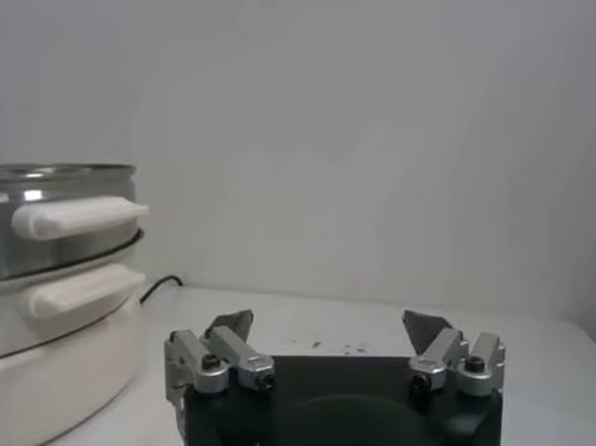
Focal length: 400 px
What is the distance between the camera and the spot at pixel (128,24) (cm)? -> 65.8
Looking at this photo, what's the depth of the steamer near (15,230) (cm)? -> 28.2
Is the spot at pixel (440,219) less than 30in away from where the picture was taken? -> Yes.
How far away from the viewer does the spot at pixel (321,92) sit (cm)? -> 59.2
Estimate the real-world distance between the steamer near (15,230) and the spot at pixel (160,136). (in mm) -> 426
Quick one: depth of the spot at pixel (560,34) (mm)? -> 496
